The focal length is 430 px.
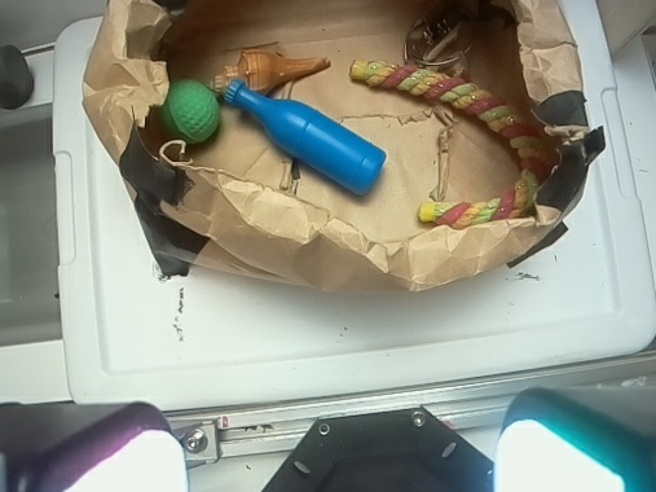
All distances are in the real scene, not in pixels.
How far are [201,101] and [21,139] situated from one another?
16.4 cm

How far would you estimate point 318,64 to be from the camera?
0.322m

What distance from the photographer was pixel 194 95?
0.933 feet

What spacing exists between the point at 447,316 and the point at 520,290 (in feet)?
0.182

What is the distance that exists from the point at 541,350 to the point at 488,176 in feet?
0.415

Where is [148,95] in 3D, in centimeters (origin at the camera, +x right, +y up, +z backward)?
(-9.0, 7.6, -21.6)

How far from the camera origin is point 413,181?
311mm

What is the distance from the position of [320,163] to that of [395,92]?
86mm

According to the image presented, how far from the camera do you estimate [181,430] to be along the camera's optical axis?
0.276 meters

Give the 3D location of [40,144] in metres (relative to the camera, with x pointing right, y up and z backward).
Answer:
(-0.224, 0.080, -0.324)

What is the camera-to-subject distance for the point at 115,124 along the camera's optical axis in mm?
205

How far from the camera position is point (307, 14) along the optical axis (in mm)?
327

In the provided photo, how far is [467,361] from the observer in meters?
0.284

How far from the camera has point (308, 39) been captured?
1.075 ft

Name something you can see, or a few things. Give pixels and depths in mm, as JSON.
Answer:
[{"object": "white counter", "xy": [360, 337], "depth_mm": 286}]
